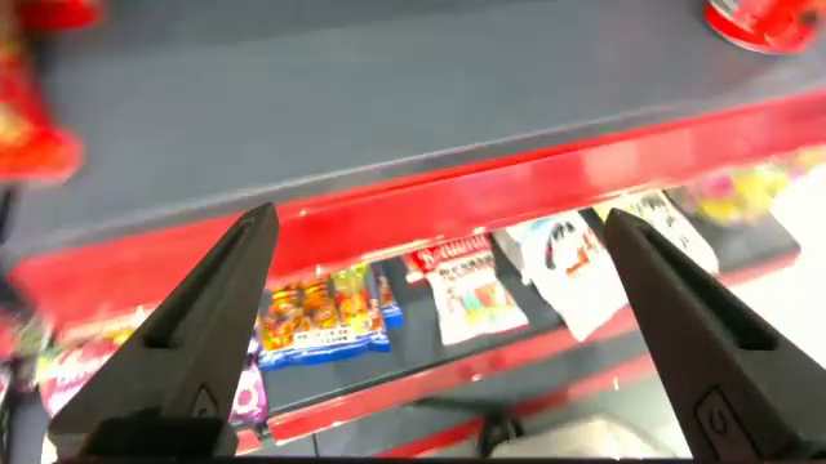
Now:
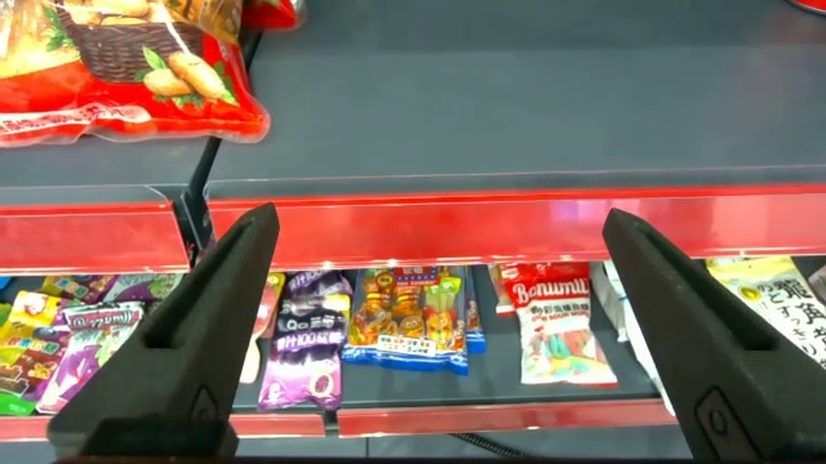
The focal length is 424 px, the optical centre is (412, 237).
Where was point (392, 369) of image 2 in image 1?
[315, 364]
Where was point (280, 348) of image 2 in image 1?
hidden
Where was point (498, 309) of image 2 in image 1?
[409, 279]
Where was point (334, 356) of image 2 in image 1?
[252, 366]
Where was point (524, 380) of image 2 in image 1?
[446, 341]
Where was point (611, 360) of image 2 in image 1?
[519, 302]
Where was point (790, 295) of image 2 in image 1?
[654, 209]
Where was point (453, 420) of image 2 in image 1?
[387, 396]
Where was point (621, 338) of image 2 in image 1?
[524, 279]
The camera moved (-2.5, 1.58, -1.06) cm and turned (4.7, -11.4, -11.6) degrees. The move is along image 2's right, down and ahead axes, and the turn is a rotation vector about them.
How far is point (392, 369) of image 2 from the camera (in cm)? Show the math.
Same point in image 1: (315, 364)
Lens distortion: small
Without the rotation = (315, 364) rotated by (-4.7, 11.4, 11.6) degrees = (372, 384)
Disparity in x = 372 - 392 = -20 px
Pixels from centre = 372 - 412 = -40 px
Depth = (focal length * move right - pixels from centre * move ahead) / disparity = (424 * (-2.5) - (-40) * (-1.06)) / (-20) = (-1060 - 42.4) / (-20) = -1102.4 / (-20) = 55.1 cm
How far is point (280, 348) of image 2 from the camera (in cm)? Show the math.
Same point in image 1: hidden, so can't triangulate
Estimated depth: about 53.7 cm
